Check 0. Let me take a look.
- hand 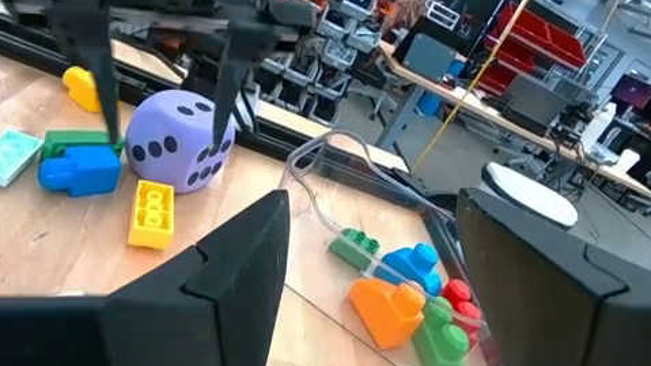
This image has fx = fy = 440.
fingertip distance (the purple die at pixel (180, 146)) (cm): 34.1
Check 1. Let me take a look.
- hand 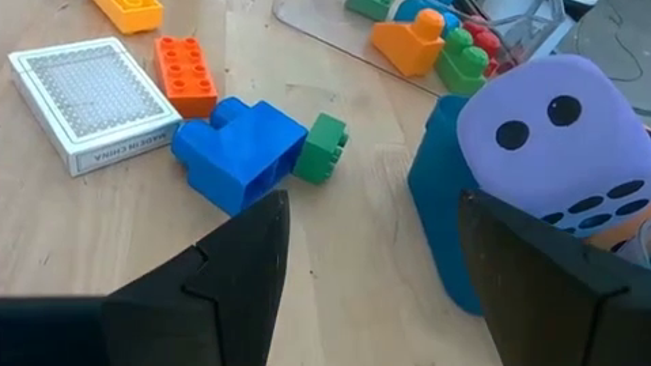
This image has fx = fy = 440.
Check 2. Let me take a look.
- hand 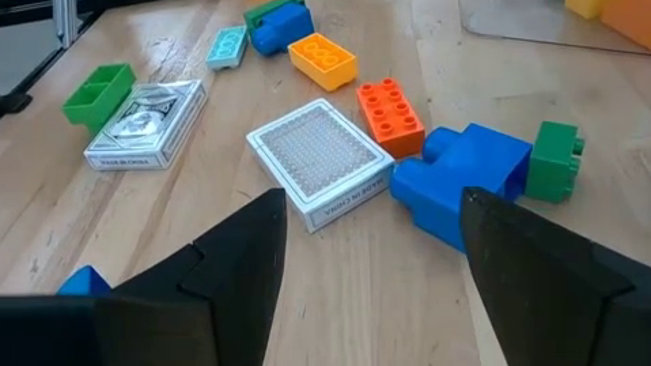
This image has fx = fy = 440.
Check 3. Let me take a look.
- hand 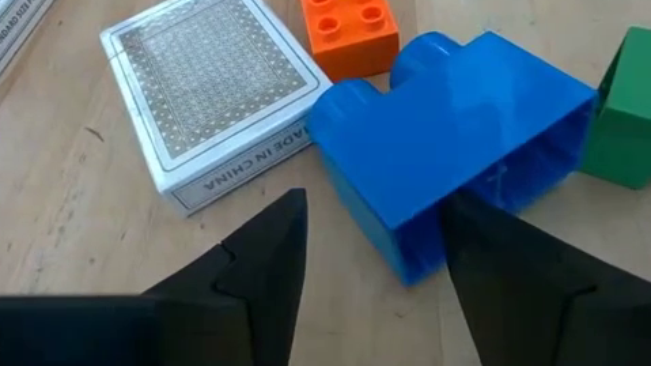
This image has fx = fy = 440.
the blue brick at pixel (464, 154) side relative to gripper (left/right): right
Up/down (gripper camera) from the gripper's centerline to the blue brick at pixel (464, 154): up
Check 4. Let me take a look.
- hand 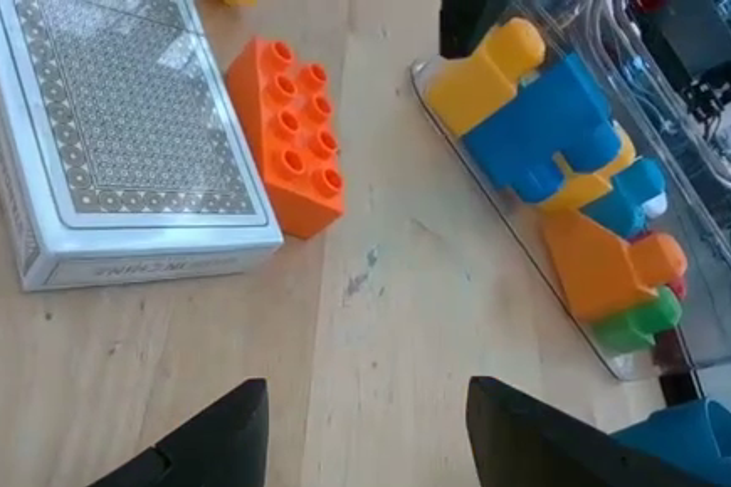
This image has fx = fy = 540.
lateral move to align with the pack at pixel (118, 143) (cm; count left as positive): 5.8
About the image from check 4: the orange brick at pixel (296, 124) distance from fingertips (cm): 10.2
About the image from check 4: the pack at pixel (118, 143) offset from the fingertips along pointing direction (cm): 4.1
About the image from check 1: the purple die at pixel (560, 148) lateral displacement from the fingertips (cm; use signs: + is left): -10.1
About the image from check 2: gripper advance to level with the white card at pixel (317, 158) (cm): 16.3
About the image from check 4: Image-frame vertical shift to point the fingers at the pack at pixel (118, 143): up
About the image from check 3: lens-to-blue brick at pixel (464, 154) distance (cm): 10.9
